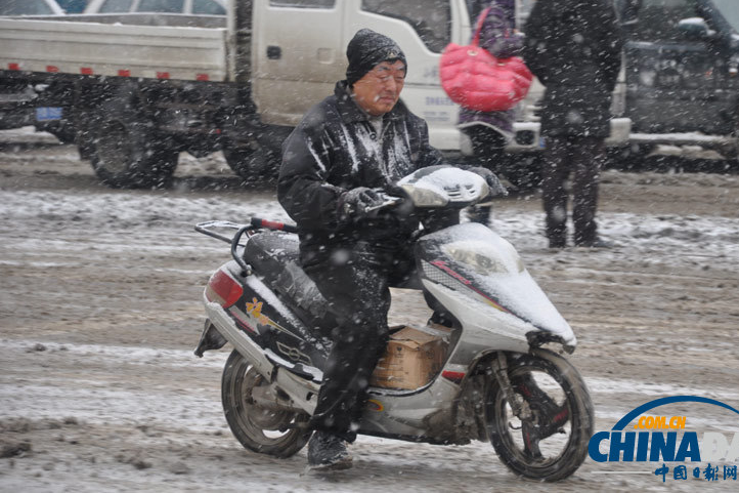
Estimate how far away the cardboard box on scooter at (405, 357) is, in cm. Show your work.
Endpoints: (379, 360), (445, 360)
Physical span ≈ 24.8 cm
Span in pixels = 445 - 379 = 66 px
Focal length ≈ 2440 px
Depth = focal length · physical span / span in pixels = 2440 · 24.8 / 66 = 916.8 cm
